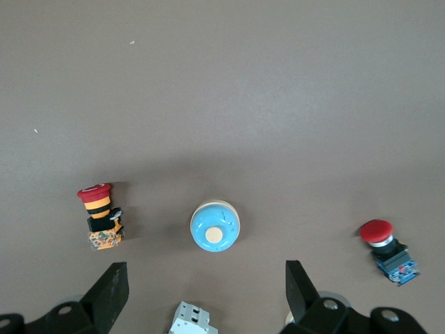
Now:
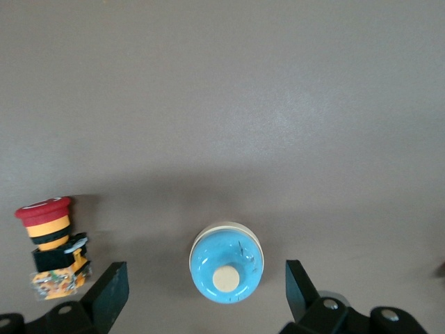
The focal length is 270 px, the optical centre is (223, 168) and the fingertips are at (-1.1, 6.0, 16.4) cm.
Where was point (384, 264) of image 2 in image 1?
[320, 228]
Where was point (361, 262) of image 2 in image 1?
[305, 227]
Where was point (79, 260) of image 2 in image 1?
[117, 225]
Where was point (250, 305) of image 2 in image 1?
[230, 253]
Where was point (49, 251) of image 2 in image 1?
[99, 218]
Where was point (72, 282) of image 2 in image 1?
[115, 238]
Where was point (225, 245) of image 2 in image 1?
[213, 214]
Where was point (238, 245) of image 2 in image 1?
[222, 214]
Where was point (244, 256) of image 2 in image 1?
[225, 221]
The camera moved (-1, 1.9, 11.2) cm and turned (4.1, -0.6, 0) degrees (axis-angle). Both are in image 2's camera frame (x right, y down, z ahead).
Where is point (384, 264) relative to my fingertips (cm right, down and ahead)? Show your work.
Same point in image 1: (320, 228)
Lens distortion: small
With the camera's turn undone = (320, 228) rotated by (-4.1, 0.6, 0) degrees = (325, 249)
Disparity in x = 325 − 384 = -59 px
Pixels from centre = 325 − 223 = 102 px
Depth = (focal length × move right − pixels from centre × move ahead) ÷ disparity = (270 × (-1) − 102 × 11.2) ÷ (-59) = (-270 − 1142.4) ÷ (-59) = -1412.4 ÷ (-59) = 23.9 cm
Right of the camera ≈ 14.4 cm
Down from the camera ≈ 8.6 cm
Offset = (right, down, depth) − fingertips = (14.4, 8.6, 23.9) − (-1.1, 6.0, 16.4) = (15.5, 2.6, 7.5) cm
Between the fingers? no
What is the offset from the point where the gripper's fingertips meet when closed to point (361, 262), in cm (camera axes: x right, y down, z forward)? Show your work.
Same point in image 1: (305, 227)
Lens distortion: small
With the camera's turn undone = (305, 227) rotated by (-4.1, 0.6, 0) degrees = (310, 248)
Disparity in x = 310 − 361 = -51 px
Pixels from centre = 310 − 223 = 87 px
Depth = (focal length × move right − pixels from centre × move ahead) ÷ disparity = (270 × (-1) − 87 × 11.2) ÷ (-51) = (-270 − 974.4) ÷ (-51) = -1244.4 ÷ (-51) = 24.4 cm
Right of the camera ≈ 12.7 cm
Down from the camera ≈ 8.6 cm
Offset = (right, down, depth) − fingertips = (12.7, 8.6, 24.4) − (-1.1, 6.0, 16.4) = (13.8, 2.6, 8.0) cm
Between the fingers? no
